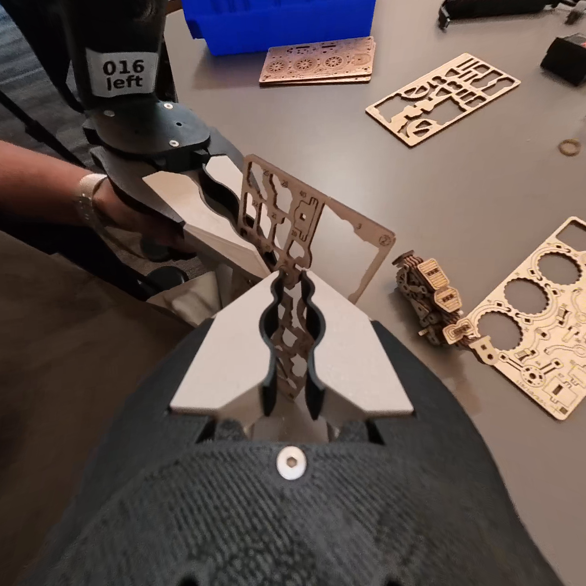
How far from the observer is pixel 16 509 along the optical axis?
0.13 m

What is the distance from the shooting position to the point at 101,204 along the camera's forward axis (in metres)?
0.21

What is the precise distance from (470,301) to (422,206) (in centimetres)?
11.1

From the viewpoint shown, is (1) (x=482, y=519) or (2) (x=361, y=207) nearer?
(1) (x=482, y=519)

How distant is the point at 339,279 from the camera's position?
0.25m

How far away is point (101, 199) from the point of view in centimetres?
20.4

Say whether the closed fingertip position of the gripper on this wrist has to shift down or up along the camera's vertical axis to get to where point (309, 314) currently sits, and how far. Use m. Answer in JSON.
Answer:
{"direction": "down", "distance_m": 0.024}

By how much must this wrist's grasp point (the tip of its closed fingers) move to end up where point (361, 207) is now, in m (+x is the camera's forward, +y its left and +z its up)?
(0.122, -0.077, 0.081)

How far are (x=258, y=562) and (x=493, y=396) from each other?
0.23 metres

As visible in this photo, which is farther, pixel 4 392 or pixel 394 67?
pixel 394 67

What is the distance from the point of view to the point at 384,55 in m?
0.36

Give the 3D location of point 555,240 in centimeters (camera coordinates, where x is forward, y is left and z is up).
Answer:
(22.5, -24.0, 4.8)

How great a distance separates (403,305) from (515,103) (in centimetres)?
29.8

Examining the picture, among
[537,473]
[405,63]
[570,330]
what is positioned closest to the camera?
[537,473]

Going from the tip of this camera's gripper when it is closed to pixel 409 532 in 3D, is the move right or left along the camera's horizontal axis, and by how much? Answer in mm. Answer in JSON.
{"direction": "right", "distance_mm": 19}

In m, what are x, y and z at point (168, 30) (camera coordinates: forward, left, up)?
(0.488, 0.247, 0.521)

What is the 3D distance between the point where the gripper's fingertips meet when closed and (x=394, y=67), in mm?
395

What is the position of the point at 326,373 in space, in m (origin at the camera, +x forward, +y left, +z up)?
(0.073, -0.010, -0.024)

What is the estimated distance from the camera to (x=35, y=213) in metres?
0.25

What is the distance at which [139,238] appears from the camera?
127.1cm

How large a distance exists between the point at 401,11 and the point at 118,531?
25.33 inches

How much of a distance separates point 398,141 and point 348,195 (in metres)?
0.10

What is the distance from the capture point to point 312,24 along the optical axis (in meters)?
0.37

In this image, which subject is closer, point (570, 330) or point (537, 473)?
point (537, 473)

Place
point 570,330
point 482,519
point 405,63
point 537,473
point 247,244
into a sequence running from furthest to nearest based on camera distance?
point 405,63 → point 570,330 → point 537,473 → point 247,244 → point 482,519

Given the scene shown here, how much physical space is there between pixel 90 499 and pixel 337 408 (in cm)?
5.7

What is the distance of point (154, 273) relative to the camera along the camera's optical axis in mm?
1133
